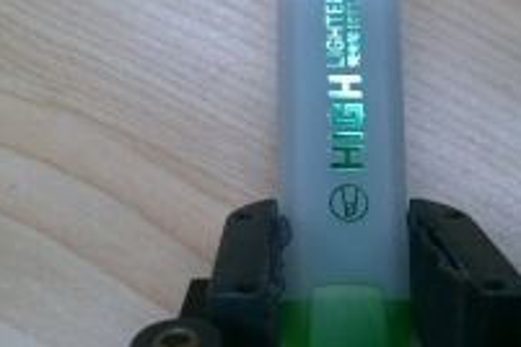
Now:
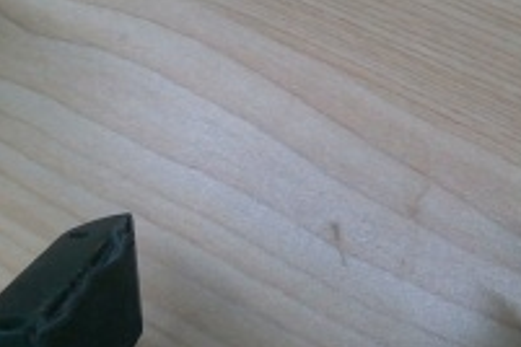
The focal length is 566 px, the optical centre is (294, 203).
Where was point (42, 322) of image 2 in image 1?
on the gripper
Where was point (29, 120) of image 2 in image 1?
out of view
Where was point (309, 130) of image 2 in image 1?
hidden
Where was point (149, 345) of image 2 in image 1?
out of view
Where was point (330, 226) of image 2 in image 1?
out of view
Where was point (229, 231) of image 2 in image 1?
out of view
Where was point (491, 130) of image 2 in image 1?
hidden
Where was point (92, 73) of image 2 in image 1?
out of view
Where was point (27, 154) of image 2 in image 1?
out of view
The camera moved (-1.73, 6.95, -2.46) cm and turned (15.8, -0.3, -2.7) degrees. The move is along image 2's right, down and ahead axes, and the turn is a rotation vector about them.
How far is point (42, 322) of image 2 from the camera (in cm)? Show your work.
Match in image 1: it moves with the camera, so can't triangulate
Estimated depth ≈ 6.0 cm
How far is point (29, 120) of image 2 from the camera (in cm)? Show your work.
Match in image 1: out of view, so can't triangulate
Estimated depth ≈ 13.0 cm
